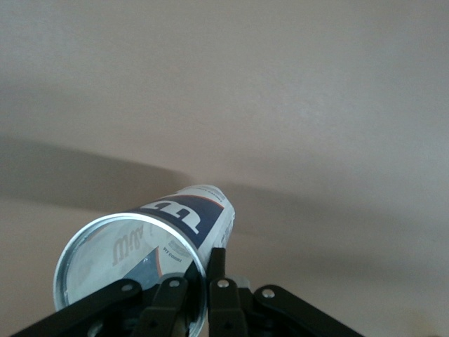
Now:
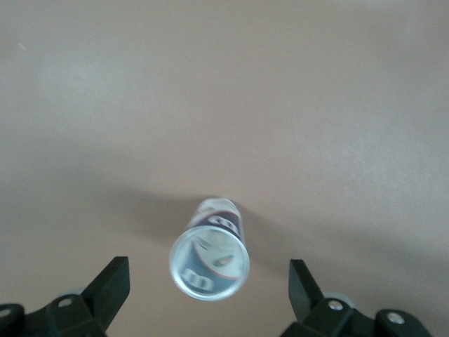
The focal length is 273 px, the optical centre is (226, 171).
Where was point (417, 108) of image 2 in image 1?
[379, 61]
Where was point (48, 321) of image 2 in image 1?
on the gripper
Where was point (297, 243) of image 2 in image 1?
[250, 218]
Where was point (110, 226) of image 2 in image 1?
[9, 223]
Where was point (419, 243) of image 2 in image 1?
[367, 204]
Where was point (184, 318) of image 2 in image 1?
hidden
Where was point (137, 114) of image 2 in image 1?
[22, 64]
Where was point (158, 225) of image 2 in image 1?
[79, 215]
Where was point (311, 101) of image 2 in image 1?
[266, 50]
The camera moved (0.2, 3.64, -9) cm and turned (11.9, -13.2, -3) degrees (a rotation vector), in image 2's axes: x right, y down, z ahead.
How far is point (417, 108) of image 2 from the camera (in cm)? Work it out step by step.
In image 1: (379, 61)
Lens distortion: small
With the camera's turn undone = (379, 61) rotated by (-11.9, 13.2, 3) degrees = (467, 120)
Parallax in x = 467 - 417 = 50 px
Pixels from centre = 467 - 226 = 241 px
Depth = (focal length * move right - pixels from centre * move ahead) / parallax = (273 * 0.2 - 241 * (-9)) / 50 = (54.6 - (-2169)) / 50 = 2223.6 / 50 = 44.5 cm
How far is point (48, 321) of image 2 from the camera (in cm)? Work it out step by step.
In image 1: it moves with the camera, so can't triangulate
Estimated depth ≈ 9.8 cm
